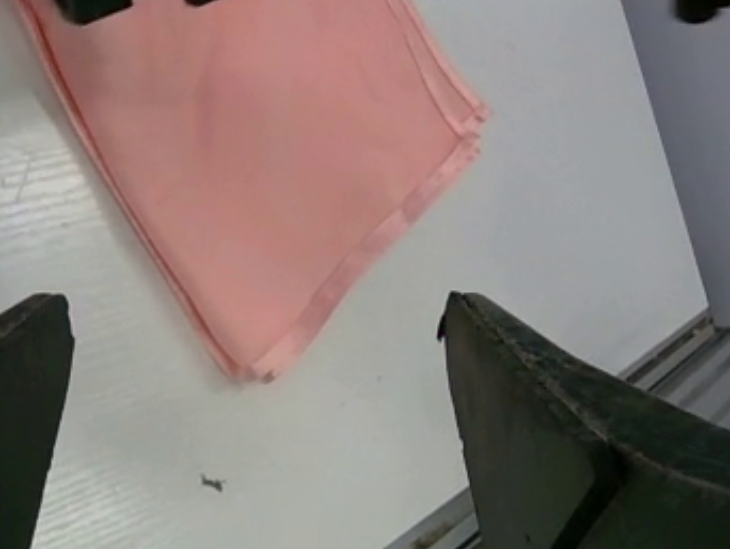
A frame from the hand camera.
What's the distance from my viewpoint to point x=272, y=421, in inches?
Answer:
15.1
If I'm looking through this camera, how far away is point x=223, y=293, in inches?
Answer:
14.7
Give the range difference of point x=662, y=216 relative to point x=404, y=447. In inches, please.
Answer:
10.5
camera to point x=436, y=278 distance pls
In inches, please.
Answer:
19.1
Point x=434, y=366 farther than point x=9, y=152 by, in inches?
Answer:
6.5
